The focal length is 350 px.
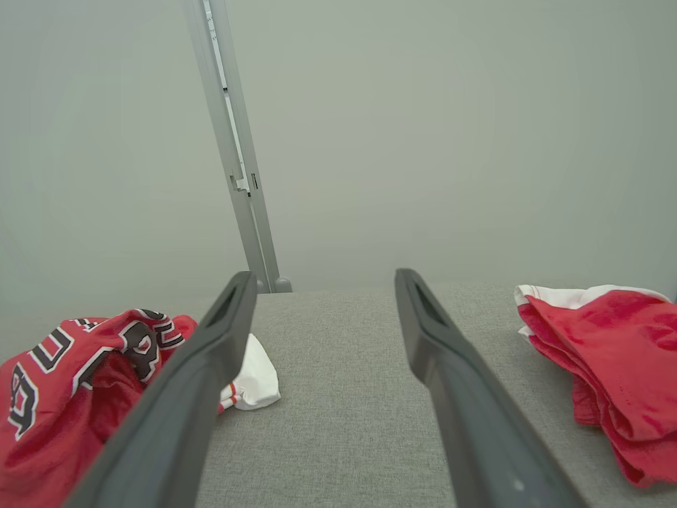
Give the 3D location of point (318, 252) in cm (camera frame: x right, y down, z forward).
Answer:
(-4.9, -0.4, 83.8)

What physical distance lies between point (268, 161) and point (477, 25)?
480 mm

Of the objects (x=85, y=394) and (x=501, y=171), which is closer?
(x=85, y=394)

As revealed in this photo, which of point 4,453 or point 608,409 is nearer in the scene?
point 4,453

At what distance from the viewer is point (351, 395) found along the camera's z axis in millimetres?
308

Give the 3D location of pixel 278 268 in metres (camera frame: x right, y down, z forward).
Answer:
(-0.150, 0.037, 0.862)

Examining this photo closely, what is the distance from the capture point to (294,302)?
48.9 cm

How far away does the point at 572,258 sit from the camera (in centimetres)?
81.2

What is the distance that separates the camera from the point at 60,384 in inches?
7.76

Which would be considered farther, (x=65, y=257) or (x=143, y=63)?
(x=65, y=257)

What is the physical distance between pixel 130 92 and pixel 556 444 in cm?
90.9

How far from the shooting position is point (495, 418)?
2.49 inches

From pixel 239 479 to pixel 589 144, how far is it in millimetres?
838

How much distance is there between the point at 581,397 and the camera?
262 mm

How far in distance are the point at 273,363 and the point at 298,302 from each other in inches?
5.46

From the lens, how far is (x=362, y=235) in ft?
2.676

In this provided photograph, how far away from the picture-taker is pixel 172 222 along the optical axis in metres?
0.828

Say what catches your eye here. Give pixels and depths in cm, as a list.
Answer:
- jersey [52, 394]: 19.4 cm
